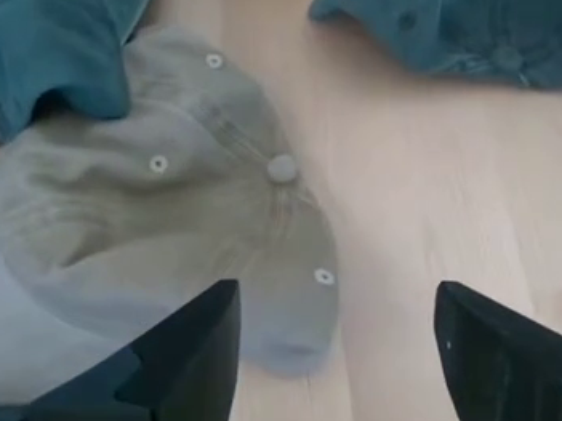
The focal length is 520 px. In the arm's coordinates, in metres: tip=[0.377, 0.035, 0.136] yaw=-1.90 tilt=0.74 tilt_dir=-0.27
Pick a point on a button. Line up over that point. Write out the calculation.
Button: at (281, 168)
Going straight down, the gripper lands at: (324, 386)
Offset right in the image ≈ -0.020 m
Offset up in the image ≈ 0.104 m
Image right, in the arm's axes = (cos(yaw), sin(yaw)) = (cos(-1.90), sin(-1.90)) = (-0.323, -0.946)
Image up, in the arm's axes = (-sin(yaw), cos(yaw)) = (0.946, -0.323)
Move = offset right * image right + offset up * image up = -0.020 * (-0.323, -0.946) + 0.104 * (0.946, -0.323) = (0.105, -0.015) m
Target = tip + move = (0.377, 0.035) + (0.105, -0.015) = (0.482, 0.020) m
Distance to move = sqrt(0.105^2 + (-0.015)^2) = 0.106 m
Lined up to begin with (within 0.02 m)? 0.106 >= 0.02, so no
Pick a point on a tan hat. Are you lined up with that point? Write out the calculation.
Tan hat: at (39, 261)
Going straight down, the gripper lands at: (324, 386)
Offset right in the image ≈ -0.113 m
Offset up in the image ≈ 0.042 m
Image right, in the arm's axes = (cos(yaw), sin(yaw)) = (cos(-1.90), sin(-1.90)) = (-0.323, -0.946)
Image up, in the arm's axes = (-sin(yaw), cos(yaw)) = (0.946, -0.323)
Move = offset right * image right + offset up * image up = -0.113 * (-0.323, -0.946) + 0.042 * (0.946, -0.323) = (0.076, 0.093) m
Target = tip + move = (0.377, 0.035) + (0.076, 0.093) = (0.453, 0.128) m
Distance to move = sqrt(0.076^2 + 0.093^2) = 0.120 m
Lined up (within 0.02 m)? 0.120 >= 0.02, so no
